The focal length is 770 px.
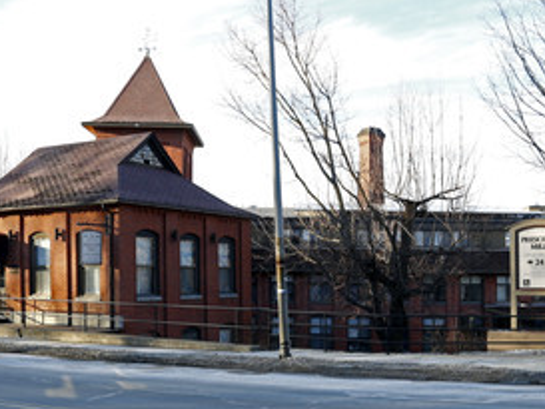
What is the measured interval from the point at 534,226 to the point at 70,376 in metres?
12.5

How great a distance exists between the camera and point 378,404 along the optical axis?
1220 cm

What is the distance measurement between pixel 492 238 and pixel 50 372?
36404 millimetres

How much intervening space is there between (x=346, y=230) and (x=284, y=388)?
14322 millimetres

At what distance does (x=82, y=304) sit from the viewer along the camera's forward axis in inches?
1039

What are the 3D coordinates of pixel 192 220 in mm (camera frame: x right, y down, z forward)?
(-3099, 674, 30118)

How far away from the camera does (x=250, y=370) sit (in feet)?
56.6

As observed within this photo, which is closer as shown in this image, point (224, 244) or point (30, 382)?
point (30, 382)

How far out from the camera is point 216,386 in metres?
14.6

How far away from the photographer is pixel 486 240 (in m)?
47.5

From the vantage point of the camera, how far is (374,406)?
11999 mm

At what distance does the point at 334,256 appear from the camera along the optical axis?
30.2 metres

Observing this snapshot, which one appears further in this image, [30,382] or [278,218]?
[278,218]

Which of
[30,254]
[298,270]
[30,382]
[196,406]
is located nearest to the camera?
[196,406]

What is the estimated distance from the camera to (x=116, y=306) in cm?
2622

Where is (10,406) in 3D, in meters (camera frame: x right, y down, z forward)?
(-4.20, 3.26, 12.26)

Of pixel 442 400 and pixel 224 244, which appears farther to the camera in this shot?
pixel 224 244

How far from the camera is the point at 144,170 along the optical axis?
30043 millimetres

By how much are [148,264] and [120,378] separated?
12.2 meters

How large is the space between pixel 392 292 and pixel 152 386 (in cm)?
1572

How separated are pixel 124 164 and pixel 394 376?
1661 centimetres

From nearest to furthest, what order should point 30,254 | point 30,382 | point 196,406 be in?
point 196,406 < point 30,382 < point 30,254

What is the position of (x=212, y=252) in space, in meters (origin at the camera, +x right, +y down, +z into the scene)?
(-2.39, 1.97, 30.89)
